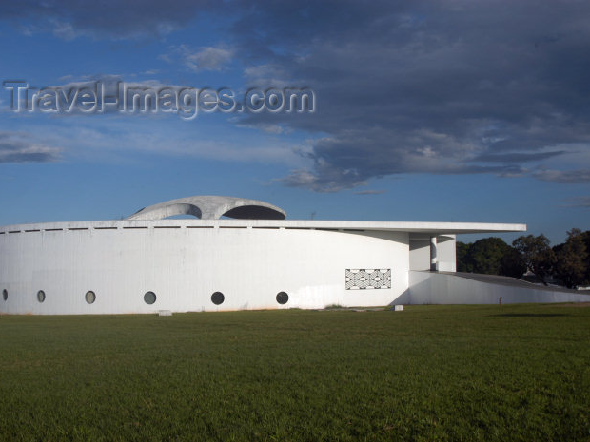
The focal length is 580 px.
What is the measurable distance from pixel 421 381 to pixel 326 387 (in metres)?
1.40

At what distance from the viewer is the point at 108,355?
12.3 m

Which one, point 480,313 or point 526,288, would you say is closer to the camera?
point 480,313

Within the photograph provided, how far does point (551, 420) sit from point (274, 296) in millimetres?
27643

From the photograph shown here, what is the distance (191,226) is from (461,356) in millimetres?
24281

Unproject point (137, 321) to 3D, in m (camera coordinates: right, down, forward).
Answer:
(-6.46, 4.14, 23.53)

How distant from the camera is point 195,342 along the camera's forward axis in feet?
47.1

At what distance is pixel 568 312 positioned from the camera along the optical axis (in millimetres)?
21410

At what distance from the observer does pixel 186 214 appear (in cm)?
3815

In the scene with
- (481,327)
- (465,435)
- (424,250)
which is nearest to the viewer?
(465,435)

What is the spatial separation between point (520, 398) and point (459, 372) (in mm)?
1644

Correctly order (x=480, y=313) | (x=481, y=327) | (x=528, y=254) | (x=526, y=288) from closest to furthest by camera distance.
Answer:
(x=481, y=327) → (x=480, y=313) → (x=526, y=288) → (x=528, y=254)

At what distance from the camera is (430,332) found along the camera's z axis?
50.0 ft

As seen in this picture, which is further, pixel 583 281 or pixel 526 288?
pixel 583 281

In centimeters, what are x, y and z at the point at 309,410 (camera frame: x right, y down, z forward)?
(19, 240, 733)

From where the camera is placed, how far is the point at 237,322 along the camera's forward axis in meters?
21.5

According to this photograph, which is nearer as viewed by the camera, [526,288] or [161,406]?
[161,406]

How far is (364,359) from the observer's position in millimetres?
10650

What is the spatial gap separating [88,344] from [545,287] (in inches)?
1146

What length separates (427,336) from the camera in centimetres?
1431

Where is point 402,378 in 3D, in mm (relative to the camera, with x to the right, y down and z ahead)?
(1626, 2402, 8813)

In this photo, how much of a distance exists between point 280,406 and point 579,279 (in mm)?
67079

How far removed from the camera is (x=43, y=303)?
1341 inches
